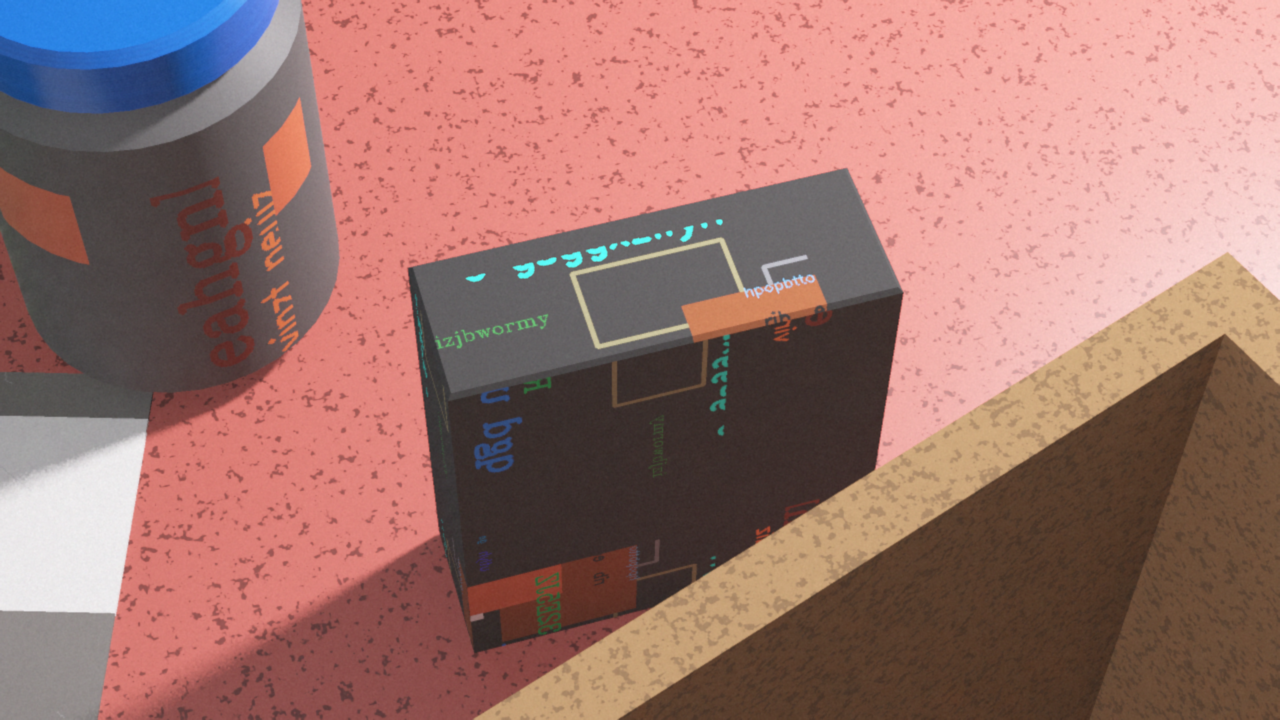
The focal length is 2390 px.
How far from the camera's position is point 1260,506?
222mm

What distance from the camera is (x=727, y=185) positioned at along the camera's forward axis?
50.8 centimetres

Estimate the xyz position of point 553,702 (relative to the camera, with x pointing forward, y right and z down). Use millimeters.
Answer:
(191, -7, 27)

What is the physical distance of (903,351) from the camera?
0.483 metres

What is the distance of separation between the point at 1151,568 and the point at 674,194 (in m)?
0.272

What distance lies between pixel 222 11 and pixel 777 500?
5.11 inches

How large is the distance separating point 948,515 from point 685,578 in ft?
0.793

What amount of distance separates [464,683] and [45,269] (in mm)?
110

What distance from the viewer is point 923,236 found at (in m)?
0.501

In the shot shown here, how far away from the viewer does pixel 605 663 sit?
193 millimetres

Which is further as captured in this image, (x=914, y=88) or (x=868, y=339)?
(x=914, y=88)

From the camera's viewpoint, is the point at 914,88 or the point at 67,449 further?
the point at 914,88

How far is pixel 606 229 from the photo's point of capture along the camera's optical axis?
39.4 cm

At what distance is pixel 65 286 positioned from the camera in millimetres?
445

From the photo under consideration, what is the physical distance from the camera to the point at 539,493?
40.4 centimetres

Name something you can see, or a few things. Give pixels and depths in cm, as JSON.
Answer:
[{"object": "box", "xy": [648, 397], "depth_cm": 39.0}]

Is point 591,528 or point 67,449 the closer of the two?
point 591,528

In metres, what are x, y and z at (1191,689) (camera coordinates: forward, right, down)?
(0.250, 0.058, 0.035)
